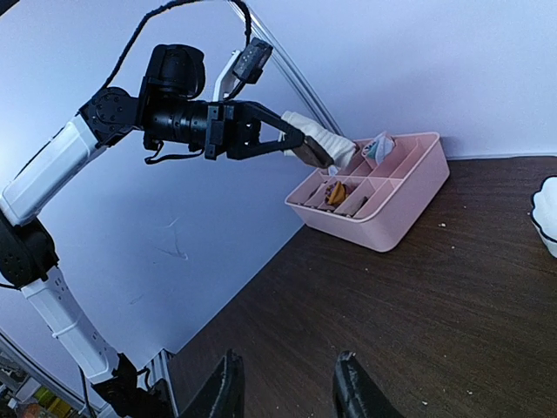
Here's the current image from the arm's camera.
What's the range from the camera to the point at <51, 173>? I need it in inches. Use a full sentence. In camera coordinates, the point at <51, 173> has a depth of 11.5in.
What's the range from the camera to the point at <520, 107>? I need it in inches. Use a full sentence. In camera coordinates, the point at <520, 107> has a depth of 14.0in.
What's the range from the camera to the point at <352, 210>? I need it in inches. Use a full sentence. In camera coordinates, the point at <352, 210> has a depth of 20.1in.
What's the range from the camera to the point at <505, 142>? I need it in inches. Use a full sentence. In camera coordinates, the point at <505, 142> has a depth of 16.6in.
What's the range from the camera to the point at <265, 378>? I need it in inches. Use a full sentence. In camera coordinates, the point at <265, 378> has a depth of 15.5in.
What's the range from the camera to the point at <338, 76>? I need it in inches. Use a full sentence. In camera coordinates, the point at <338, 76> has a depth of 25.6in.
